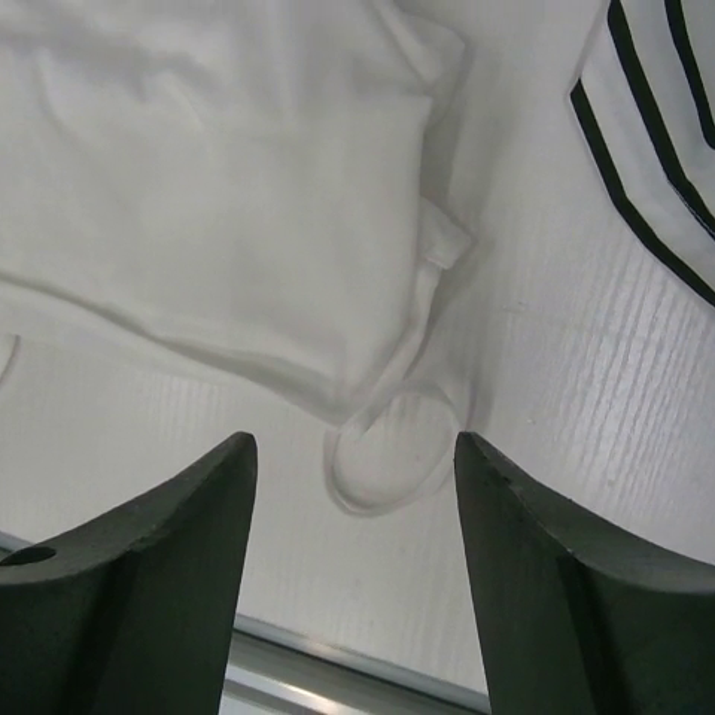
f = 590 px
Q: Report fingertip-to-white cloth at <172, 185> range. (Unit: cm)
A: 15.2 centimeters
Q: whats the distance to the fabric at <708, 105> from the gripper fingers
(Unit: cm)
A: 16.0 centimeters
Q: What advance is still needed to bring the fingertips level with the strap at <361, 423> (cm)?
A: 5.9 centimeters
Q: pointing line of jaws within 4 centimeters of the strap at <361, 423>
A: nope
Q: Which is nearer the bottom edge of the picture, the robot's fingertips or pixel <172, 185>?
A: the robot's fingertips
